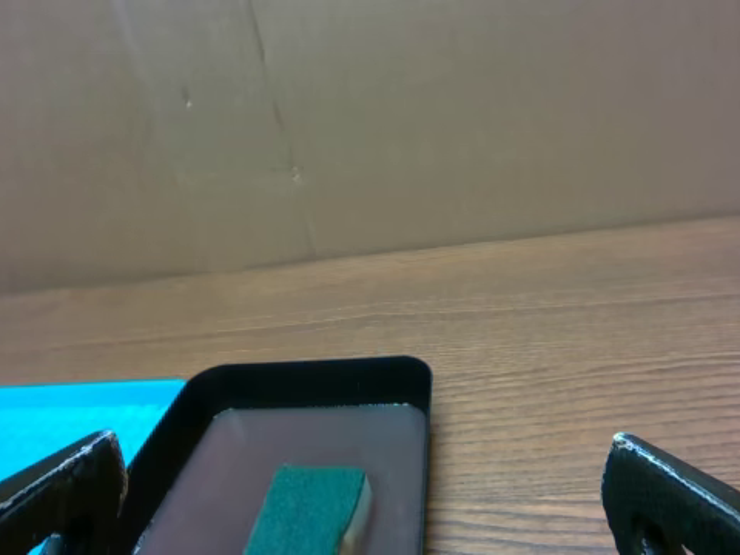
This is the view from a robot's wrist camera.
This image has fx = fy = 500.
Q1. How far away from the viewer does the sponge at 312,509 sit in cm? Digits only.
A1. 26.9

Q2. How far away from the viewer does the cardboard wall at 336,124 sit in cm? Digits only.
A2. 56.7

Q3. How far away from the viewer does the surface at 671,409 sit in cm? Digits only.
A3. 33.0

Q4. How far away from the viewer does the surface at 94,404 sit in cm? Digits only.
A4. 43.5

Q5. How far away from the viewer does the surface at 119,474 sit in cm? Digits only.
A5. 9.5

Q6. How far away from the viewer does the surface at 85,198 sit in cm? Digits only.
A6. 64.9

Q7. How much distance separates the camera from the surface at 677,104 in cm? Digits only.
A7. 52.0

